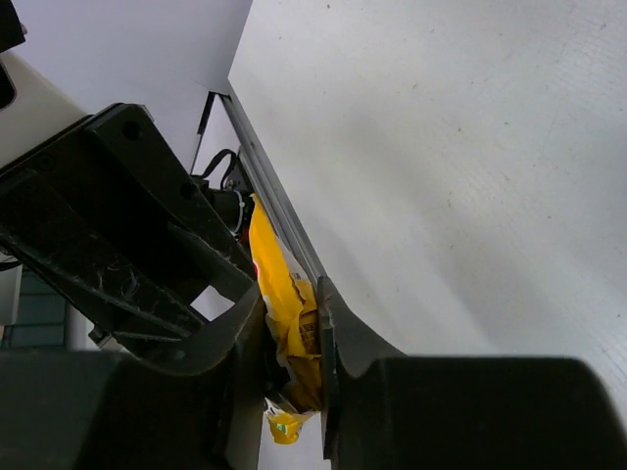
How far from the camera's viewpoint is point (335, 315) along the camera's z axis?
10.0 cm

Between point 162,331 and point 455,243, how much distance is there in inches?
8.47

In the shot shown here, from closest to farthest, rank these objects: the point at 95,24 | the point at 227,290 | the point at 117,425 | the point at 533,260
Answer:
the point at 117,425 → the point at 227,290 → the point at 533,260 → the point at 95,24

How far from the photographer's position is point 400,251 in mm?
332

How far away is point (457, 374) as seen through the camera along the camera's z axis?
0.107 feet

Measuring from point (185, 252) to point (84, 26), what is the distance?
644 millimetres

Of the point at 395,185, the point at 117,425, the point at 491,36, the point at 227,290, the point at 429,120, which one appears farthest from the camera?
the point at 395,185

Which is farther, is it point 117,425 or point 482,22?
point 482,22

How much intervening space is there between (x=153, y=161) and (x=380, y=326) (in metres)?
0.253

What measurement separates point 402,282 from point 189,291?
18.9cm

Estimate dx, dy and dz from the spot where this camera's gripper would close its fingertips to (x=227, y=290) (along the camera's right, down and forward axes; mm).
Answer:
(-34, 7, 32)

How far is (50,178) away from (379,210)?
26.7 centimetres

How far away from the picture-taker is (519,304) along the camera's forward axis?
244 millimetres

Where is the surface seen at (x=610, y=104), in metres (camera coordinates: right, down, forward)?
(0.164, -0.075, 0.209)

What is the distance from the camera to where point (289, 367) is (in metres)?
0.110

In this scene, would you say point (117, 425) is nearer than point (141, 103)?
Yes

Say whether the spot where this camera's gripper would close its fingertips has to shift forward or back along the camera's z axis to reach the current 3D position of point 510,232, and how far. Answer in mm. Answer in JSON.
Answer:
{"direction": "forward", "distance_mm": 102}

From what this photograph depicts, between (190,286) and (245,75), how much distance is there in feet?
1.781

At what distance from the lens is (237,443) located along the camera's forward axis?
0.075m

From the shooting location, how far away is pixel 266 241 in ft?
0.417

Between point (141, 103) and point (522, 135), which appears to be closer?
point (522, 135)

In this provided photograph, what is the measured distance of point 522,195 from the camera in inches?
9.72

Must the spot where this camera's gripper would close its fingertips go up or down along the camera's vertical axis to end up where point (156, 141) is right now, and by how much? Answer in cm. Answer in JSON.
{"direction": "up", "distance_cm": 5.8}

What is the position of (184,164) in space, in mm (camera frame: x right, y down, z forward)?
(-294, -173, 870)

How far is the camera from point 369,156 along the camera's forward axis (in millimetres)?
373

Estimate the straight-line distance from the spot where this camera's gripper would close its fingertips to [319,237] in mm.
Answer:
287

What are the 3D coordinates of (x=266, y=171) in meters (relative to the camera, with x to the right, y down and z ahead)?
(-0.069, -0.101, 0.562)
